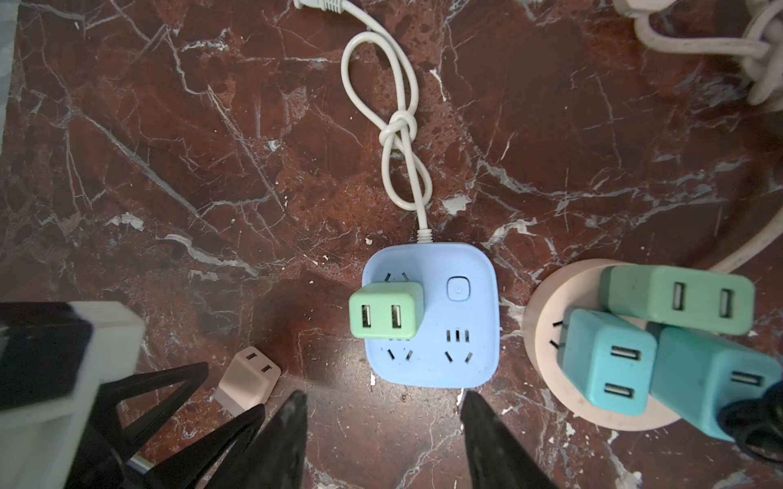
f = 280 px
Depth-wise, along the approach, the green plug at (x=385, y=311) lies in front of the fingers by 6.5 centimetres.
The lateral correction needed for the round socket at (x=547, y=305) is to the right.
The forward distance from the fingertips along the gripper's pointing direction to the round socket at (x=547, y=305) is 8.5 centimetres.
I need to move sideways to line up with the green plug at (x=385, y=311), and the move is 0.4 centimetres right.
